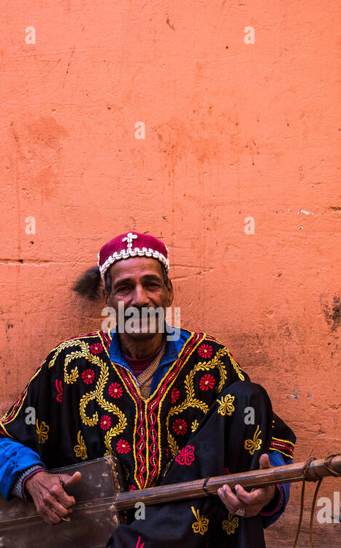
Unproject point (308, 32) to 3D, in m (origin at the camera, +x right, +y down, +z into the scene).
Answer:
(0.68, -1.17, 3.71)

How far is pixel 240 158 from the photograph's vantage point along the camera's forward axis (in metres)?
3.65

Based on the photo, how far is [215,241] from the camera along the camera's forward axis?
11.9 feet

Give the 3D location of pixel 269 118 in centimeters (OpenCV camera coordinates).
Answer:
(49, -76, 367)

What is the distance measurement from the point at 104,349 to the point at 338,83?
1.76 m

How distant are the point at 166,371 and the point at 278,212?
1.04m

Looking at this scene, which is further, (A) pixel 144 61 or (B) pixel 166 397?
(A) pixel 144 61

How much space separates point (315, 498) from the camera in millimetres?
2531

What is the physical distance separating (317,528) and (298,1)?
8.59 ft

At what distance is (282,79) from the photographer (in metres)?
3.68

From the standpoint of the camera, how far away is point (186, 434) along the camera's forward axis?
3.06m

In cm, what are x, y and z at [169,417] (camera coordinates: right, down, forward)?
(-1, 63, 308)

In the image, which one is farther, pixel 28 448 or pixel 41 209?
pixel 41 209

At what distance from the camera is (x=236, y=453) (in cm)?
291

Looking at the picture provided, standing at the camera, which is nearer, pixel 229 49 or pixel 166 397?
pixel 166 397

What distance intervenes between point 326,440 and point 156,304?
1.22 metres

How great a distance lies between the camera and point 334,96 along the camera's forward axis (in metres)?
3.68

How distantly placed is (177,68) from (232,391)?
1.66 metres

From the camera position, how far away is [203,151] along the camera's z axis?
3.64 metres

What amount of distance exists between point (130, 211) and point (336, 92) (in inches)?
46.1

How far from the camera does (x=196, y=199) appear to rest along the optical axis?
363 cm
